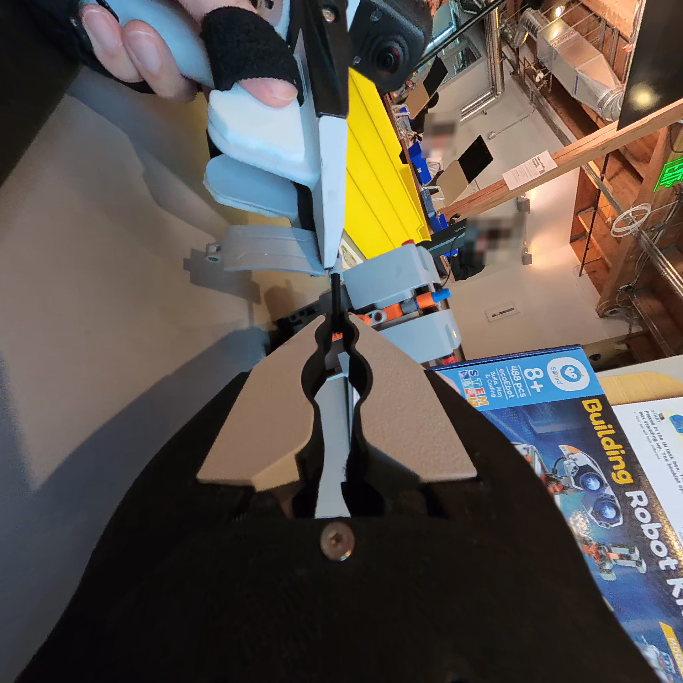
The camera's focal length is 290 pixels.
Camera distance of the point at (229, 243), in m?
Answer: Around 0.147 meters.
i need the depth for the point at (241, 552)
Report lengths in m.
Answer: 0.049 meters from the camera.
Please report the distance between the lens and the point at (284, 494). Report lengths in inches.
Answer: I'd say 2.8 inches.
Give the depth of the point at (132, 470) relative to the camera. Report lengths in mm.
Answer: That's 112 millimeters.
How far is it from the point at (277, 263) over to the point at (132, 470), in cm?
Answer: My estimate is 10.6 centimeters.
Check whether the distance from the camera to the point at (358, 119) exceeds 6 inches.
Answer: Yes
